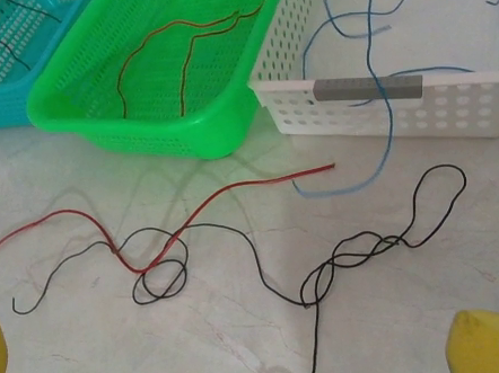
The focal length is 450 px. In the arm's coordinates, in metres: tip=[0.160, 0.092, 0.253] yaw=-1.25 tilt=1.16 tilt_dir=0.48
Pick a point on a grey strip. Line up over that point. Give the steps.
Grey strip: pixel (399, 88)
Going straight down, the gripper lands: below the picture
Offset right in the picture ≈ 0.079 m
Offset up in the picture ≈ 0.215 m
Picture right, in the arm's axes = (cos(yaw), sin(yaw)) = (cos(-1.25), sin(-1.25)) = (0.315, -0.949)
Picture up, in the arm's axes = (-sin(yaw), cos(yaw)) = (0.949, 0.315)
Move = offset right · picture right + offset up · picture up = 0.079 · (0.315, -0.949) + 0.215 · (0.949, 0.315) = (0.229, -0.007) m
Goal = tip + move = (0.160, 0.092) + (0.229, -0.007) = (0.389, 0.085) m
Length of the move = √(0.229² + (-0.007)²) = 0.229 m
Already lined up (within 0.02 m)? 0.229 ≥ 0.02, so no
